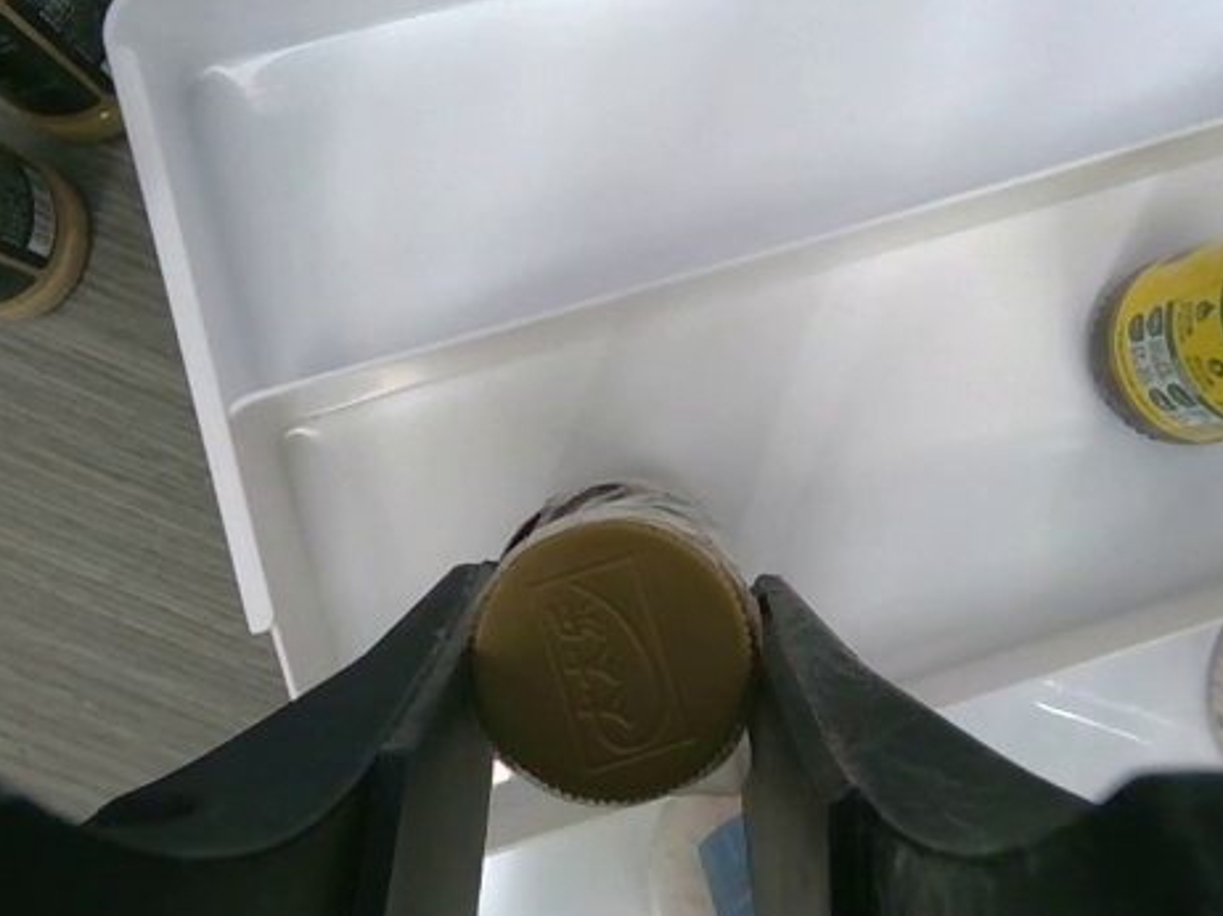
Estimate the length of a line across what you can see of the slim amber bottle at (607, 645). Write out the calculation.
Physical size: about 2.8 cm
Edge pixels: (472, 645), (755, 645)
Apparent size = 755 - 472 = 283 px
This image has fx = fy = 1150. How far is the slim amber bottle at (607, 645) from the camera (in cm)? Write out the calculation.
Distance from the camera = focal length * physical size / apparent size = 1150 * 2.8 / 283 = 11.4 cm
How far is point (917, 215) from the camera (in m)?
0.251
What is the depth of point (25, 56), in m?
0.224
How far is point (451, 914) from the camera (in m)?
0.110
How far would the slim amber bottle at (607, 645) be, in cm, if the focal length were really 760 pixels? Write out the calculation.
Distance from the camera = focal length * physical size / apparent size = 760 * 2.8 / 283 = 7.5 cm
